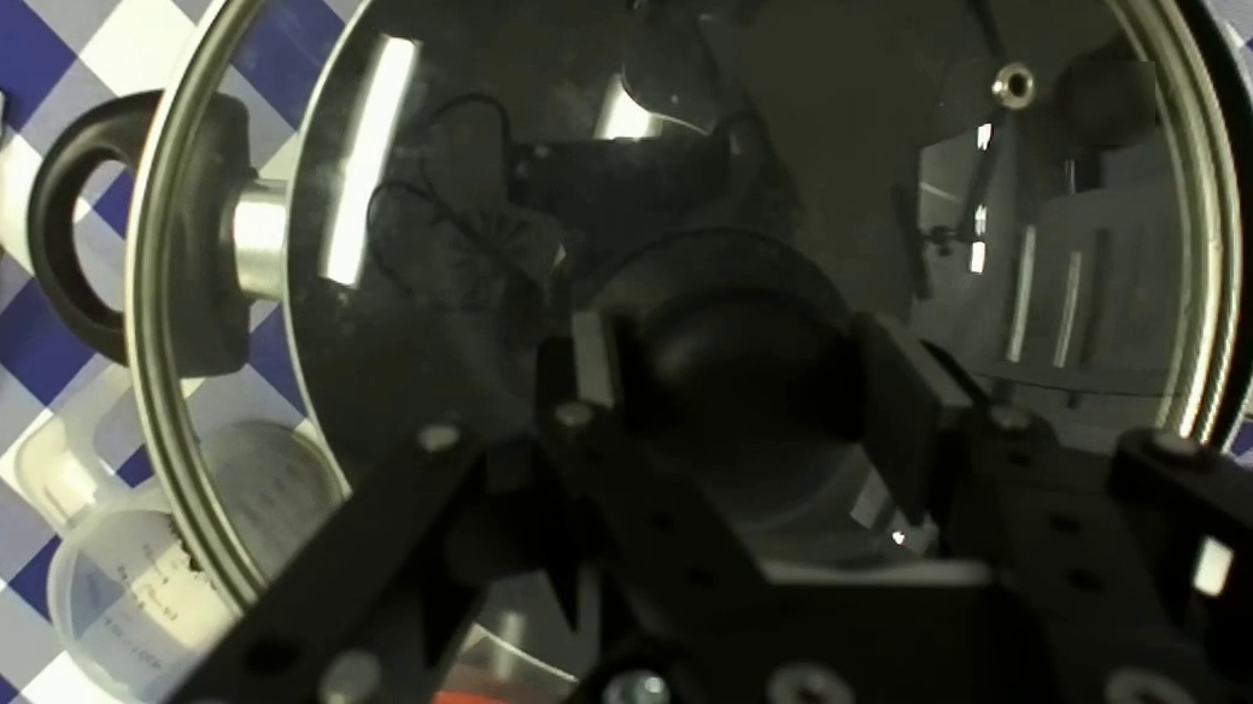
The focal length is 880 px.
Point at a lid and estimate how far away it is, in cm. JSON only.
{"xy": [736, 63], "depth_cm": 19.5}
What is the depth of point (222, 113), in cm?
20.5
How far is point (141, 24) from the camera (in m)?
0.338
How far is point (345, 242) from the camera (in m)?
0.204
